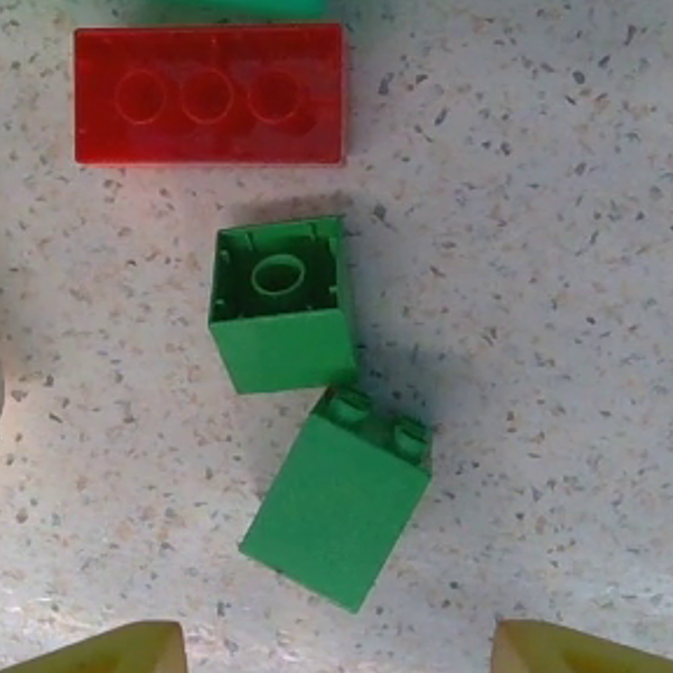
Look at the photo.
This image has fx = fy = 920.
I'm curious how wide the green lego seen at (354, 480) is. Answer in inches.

I'd estimate 1.2 in.

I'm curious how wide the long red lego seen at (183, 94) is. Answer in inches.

I'd estimate 1.2 in.

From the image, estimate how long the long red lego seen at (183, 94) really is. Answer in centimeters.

About 6.4 cm, I think.

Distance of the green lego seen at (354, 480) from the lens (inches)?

It's 8.3 in away.

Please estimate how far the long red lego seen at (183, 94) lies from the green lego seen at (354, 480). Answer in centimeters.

Estimated: 9.8 cm.

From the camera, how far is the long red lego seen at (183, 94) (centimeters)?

It's roughly 21.5 cm from the lens.

